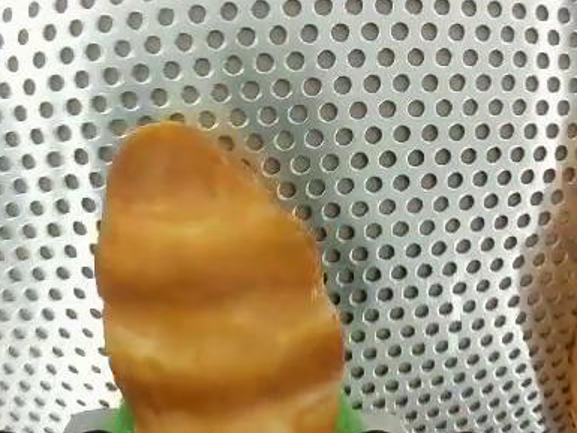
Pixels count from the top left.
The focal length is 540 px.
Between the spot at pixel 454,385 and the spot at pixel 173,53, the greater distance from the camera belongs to the spot at pixel 454,385.
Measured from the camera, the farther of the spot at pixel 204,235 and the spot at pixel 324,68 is the spot at pixel 324,68.
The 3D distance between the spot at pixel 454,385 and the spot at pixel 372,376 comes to 0.031 metres.
